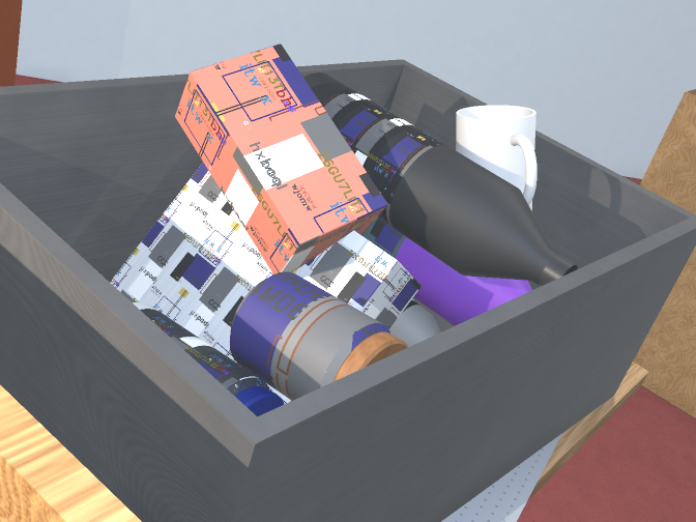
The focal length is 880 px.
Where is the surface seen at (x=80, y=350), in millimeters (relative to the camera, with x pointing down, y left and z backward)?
(52, 155, -504)

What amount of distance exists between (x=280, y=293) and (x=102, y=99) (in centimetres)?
26.5

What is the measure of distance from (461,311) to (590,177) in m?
0.228

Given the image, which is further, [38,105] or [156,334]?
[38,105]

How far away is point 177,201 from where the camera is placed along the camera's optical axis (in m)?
0.787

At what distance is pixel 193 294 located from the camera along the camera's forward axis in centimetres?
74.7

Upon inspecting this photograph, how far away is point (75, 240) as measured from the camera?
0.797 m

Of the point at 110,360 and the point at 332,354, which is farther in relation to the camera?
the point at 332,354

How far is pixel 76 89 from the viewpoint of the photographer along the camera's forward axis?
0.711 metres

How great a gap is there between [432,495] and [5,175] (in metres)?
0.422

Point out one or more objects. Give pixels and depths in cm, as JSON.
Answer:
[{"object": "box", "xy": [277, 156], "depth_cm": 68.0}, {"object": "jar", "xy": [305, 336], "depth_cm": 57.1}, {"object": "bottle", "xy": [441, 194], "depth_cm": 73.1}]

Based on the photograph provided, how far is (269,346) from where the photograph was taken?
583 mm

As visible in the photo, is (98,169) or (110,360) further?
(98,169)

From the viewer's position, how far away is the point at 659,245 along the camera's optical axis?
76.4 centimetres

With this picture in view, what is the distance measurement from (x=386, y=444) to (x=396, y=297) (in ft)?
0.649

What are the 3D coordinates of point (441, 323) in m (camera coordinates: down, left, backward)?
(0.070, -0.105, -0.980)

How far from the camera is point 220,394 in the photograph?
438 mm

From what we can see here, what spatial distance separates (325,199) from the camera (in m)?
0.680
